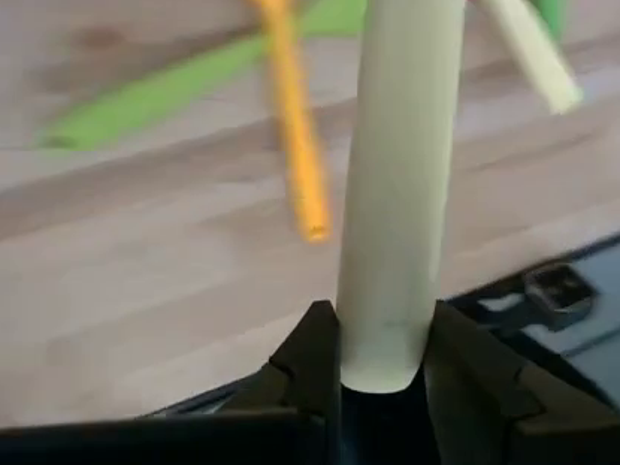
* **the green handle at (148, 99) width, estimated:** 0.018 m.
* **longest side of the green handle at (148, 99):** 0.103 m.
